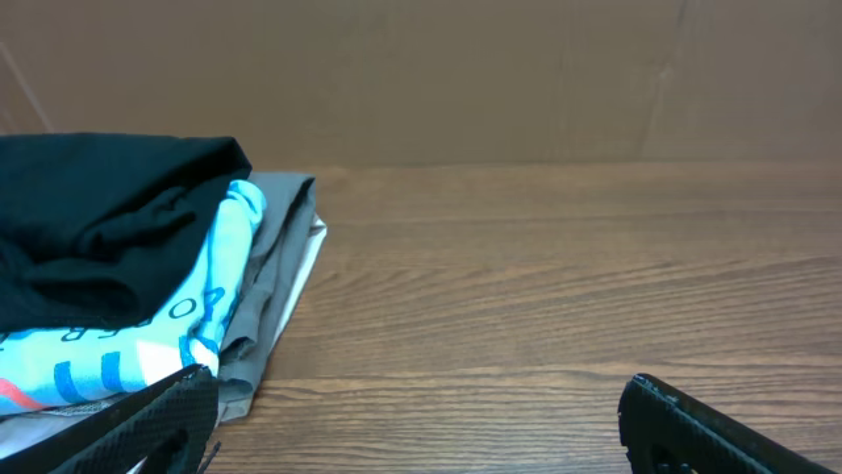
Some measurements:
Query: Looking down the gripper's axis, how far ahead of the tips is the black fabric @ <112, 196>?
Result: 18.3 cm
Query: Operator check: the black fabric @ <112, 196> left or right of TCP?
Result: Left
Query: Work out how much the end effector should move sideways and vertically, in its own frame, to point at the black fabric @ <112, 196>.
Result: Left by 19.8 cm, down by 2.3 cm
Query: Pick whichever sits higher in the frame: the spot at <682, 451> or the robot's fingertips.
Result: The robot's fingertips
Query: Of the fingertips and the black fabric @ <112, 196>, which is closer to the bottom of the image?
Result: The fingertips
